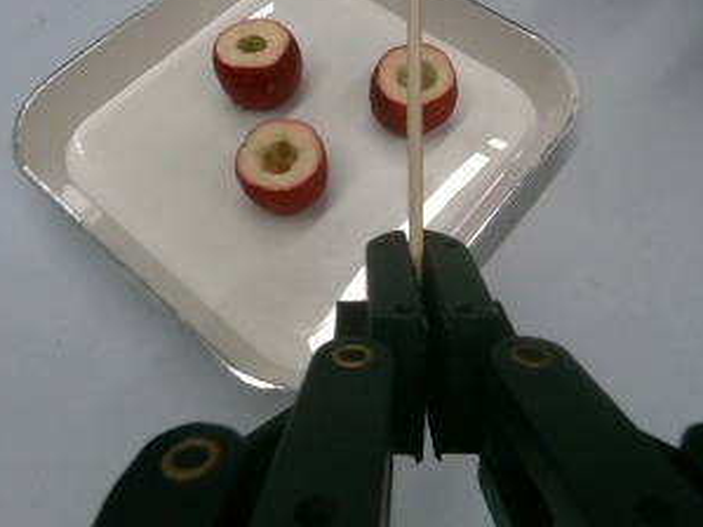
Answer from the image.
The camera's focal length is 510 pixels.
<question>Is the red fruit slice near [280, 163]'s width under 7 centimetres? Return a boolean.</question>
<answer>True</answer>
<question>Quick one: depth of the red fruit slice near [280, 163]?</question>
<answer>Roughly 16.5 centimetres.</answer>
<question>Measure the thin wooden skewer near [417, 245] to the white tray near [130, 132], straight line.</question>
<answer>That's roughly 13.8 centimetres.</answer>
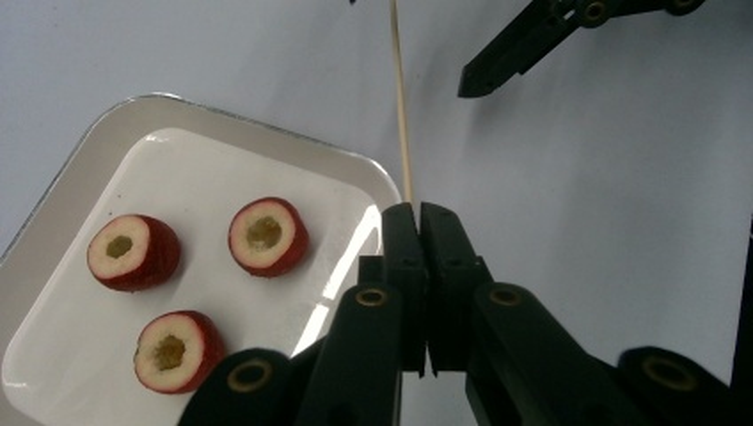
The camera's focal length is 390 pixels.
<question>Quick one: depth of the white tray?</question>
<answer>Roughly 18.2 centimetres.</answer>
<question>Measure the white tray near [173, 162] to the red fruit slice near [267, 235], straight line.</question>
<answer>That's roughly 7.1 centimetres.</answer>
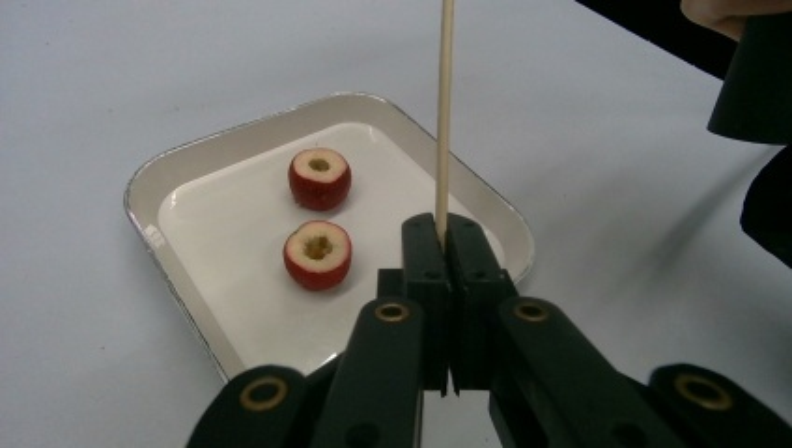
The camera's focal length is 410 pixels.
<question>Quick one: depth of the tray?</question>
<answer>Roughly 19.6 centimetres.</answer>
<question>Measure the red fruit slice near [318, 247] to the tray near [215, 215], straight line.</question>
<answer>That's roughly 5.8 centimetres.</answer>
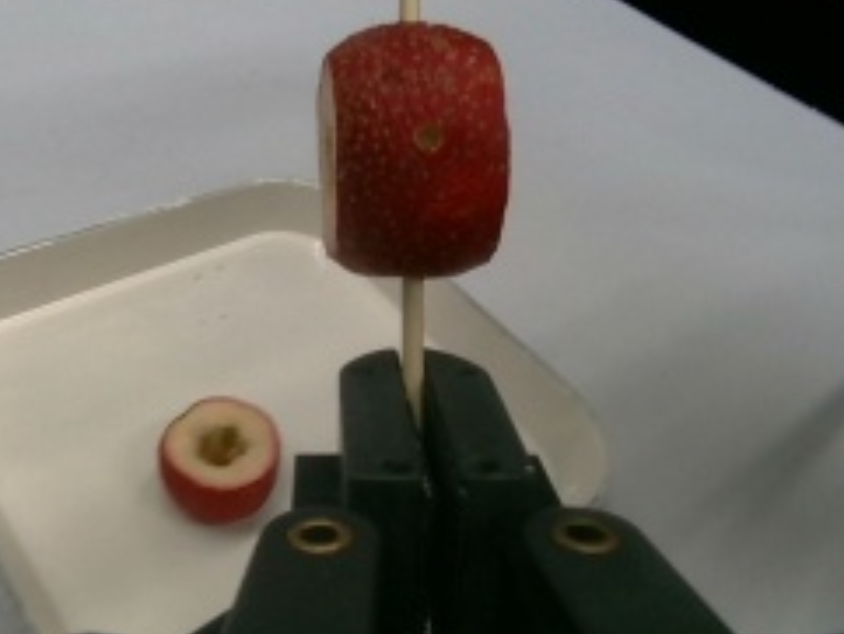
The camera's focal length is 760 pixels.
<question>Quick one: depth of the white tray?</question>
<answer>Roughly 23.6 centimetres.</answer>
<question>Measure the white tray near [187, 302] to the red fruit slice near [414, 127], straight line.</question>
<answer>That's roughly 16.0 centimetres.</answer>
